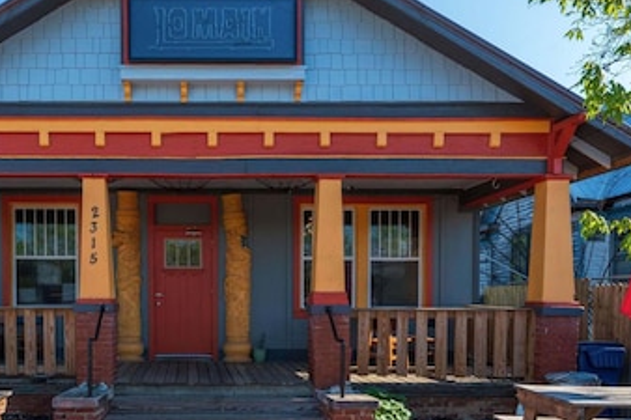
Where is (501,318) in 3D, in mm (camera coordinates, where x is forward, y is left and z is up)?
(8318, -2407, -1430)

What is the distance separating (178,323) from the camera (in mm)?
9716

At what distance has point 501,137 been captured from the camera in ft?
27.2

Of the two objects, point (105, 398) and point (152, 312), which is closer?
point (105, 398)

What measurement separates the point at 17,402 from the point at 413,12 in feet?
23.3

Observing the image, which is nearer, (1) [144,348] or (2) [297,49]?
(2) [297,49]

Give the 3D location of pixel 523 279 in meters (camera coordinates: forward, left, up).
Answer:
(17.48, -5.65, -1.90)

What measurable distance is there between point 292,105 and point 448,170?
2.26 m

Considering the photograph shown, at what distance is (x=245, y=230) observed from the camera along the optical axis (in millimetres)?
9862

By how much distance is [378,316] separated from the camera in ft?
26.8

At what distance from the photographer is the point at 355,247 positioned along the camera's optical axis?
10.4m

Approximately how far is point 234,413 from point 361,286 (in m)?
3.77

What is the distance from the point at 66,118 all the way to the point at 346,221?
5125 mm

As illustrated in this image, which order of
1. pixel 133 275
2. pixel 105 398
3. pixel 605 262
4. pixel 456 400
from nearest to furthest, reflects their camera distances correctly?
pixel 105 398 → pixel 456 400 → pixel 133 275 → pixel 605 262

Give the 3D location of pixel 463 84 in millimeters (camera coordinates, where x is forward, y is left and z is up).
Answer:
(8203, -1926, 1682)

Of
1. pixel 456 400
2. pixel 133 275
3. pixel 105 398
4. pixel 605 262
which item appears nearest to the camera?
pixel 105 398

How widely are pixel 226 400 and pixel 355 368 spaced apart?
1.82m

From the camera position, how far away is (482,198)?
394 inches

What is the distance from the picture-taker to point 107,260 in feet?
23.8

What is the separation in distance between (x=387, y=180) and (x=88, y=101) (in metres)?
4.30

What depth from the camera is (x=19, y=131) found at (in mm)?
7180

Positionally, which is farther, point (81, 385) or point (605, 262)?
point (605, 262)

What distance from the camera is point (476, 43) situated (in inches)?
305
